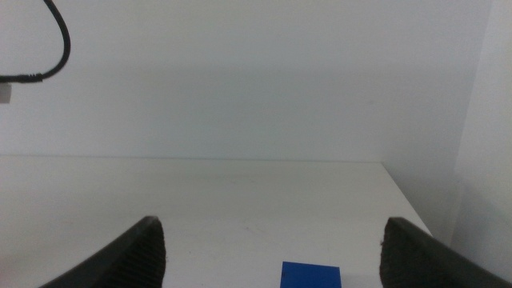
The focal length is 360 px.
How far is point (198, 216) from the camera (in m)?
0.490
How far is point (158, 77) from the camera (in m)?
0.623
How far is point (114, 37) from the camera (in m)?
0.603
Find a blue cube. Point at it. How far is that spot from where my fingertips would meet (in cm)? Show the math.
Where the fingertips would meet: pixel (273, 243), depth ≈ 11.9 cm
Blue cube: pixel (311, 274), depth ≈ 32.7 cm
Forward = object depth - fingertip depth = 32.7 - 11.9 = 20.8 cm
Right of the fingertips ≈ 4.8 cm
Down from the fingertips ≈ 8.4 cm
Distance = √(forward² + right² + down²) = √(20.8² + 4.8² + 8.4²) = 22.9 cm
